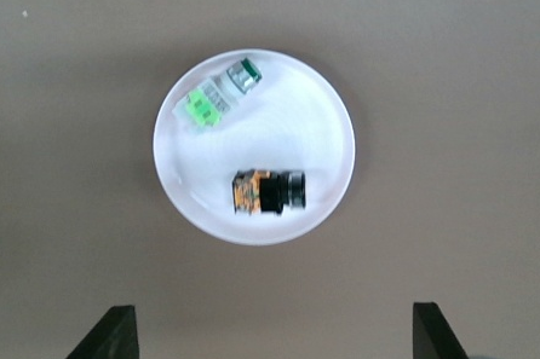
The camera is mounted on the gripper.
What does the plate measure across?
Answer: Approximately 18.6 cm.
